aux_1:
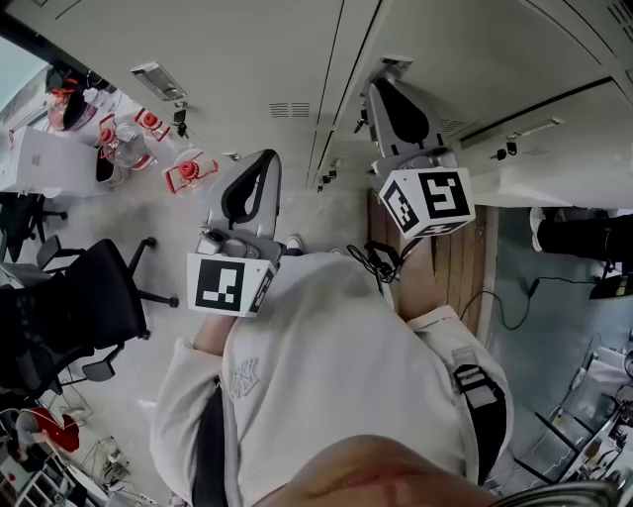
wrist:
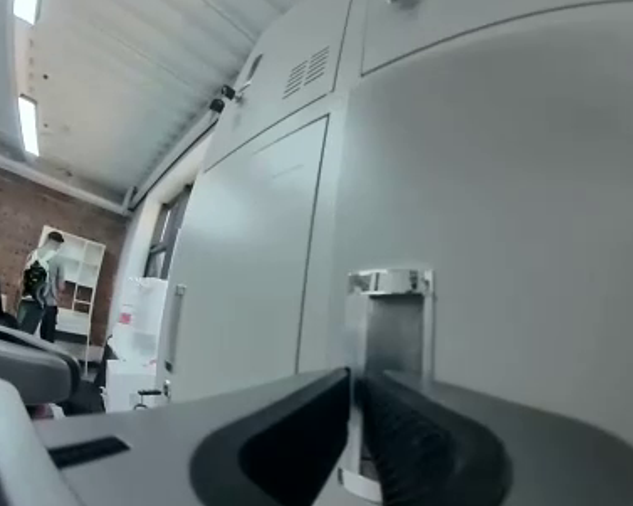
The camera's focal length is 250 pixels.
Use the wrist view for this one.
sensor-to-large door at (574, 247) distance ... 8.1 centimetres
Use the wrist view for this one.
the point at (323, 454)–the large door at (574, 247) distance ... 14.2 centimetres
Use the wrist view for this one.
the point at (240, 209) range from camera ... 25.8 centimetres
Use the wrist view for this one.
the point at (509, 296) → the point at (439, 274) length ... 3.6 centimetres
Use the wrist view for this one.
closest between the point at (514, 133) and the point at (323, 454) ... the point at (323, 454)
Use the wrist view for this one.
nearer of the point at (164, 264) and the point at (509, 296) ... the point at (509, 296)
